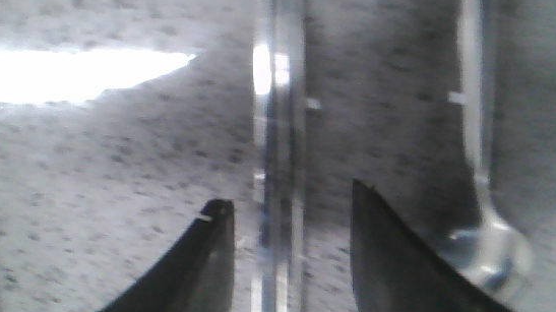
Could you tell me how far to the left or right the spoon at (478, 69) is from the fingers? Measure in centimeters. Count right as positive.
4.9
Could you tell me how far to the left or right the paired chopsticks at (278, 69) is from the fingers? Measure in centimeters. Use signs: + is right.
-0.5
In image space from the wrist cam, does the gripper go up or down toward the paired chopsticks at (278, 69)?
up
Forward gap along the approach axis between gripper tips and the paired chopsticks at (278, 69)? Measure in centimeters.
2.9
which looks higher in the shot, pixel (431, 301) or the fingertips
the fingertips
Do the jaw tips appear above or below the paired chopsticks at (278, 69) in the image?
below
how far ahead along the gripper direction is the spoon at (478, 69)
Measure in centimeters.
3.3
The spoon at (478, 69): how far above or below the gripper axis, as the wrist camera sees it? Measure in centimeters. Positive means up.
3.0
